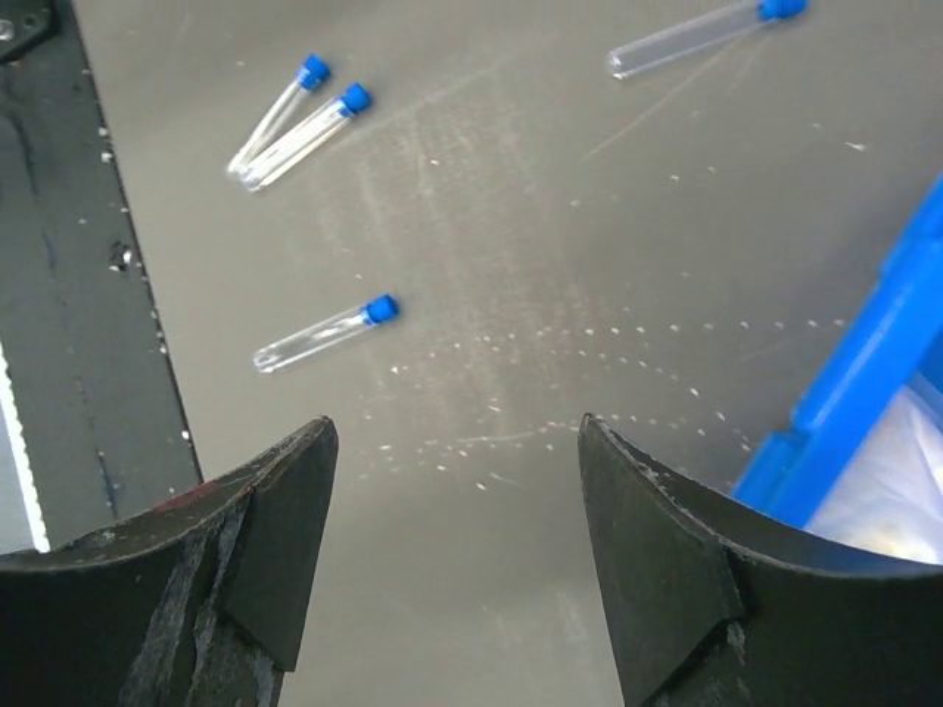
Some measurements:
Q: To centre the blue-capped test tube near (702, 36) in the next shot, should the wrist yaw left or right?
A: Right.
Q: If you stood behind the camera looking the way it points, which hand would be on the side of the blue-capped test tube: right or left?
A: Right.
